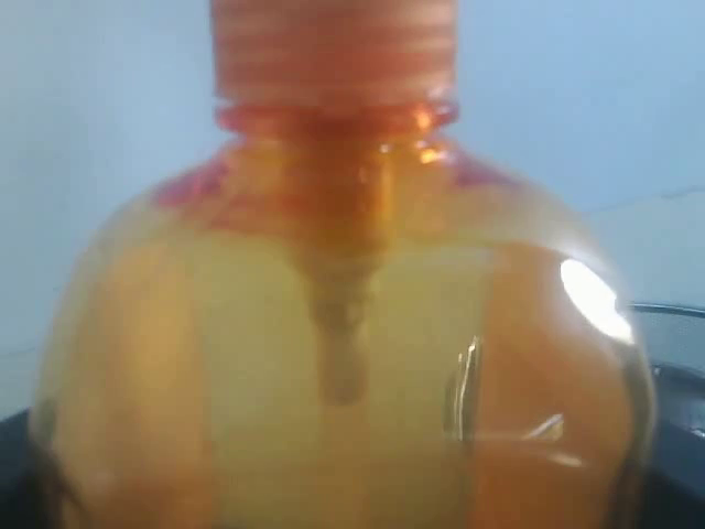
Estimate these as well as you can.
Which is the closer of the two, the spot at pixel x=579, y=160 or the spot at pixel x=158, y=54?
the spot at pixel x=158, y=54
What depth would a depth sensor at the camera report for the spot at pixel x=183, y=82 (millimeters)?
~418 millimetres
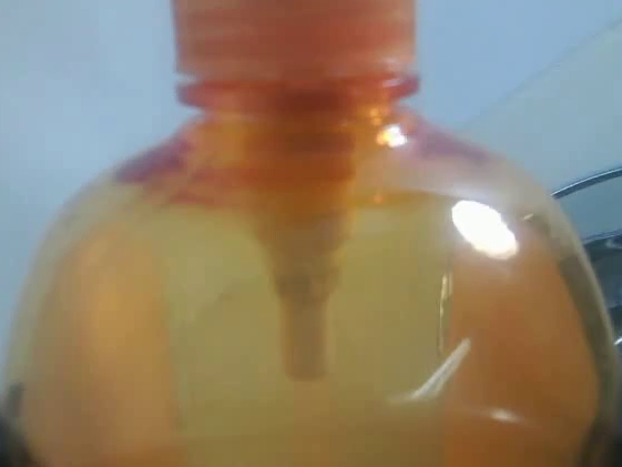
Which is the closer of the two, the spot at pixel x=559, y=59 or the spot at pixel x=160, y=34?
the spot at pixel x=160, y=34
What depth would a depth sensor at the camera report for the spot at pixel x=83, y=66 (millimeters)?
~408 millimetres
